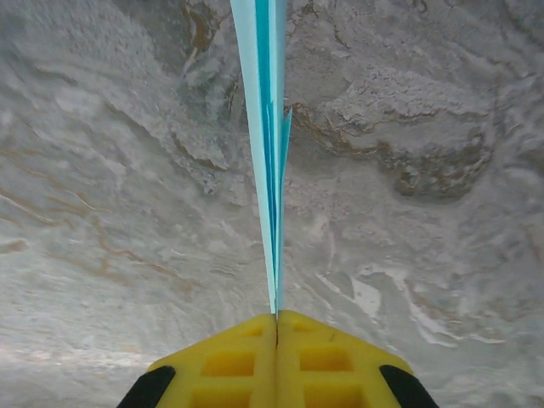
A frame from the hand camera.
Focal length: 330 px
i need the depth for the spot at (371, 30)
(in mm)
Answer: around 250mm
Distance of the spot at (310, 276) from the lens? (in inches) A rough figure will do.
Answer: around 9in
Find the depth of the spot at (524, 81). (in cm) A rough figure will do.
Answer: around 30cm
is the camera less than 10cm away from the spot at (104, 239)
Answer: no
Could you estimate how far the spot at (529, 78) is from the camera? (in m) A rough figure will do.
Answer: around 0.30m
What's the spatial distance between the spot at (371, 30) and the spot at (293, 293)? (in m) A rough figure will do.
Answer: around 0.21m
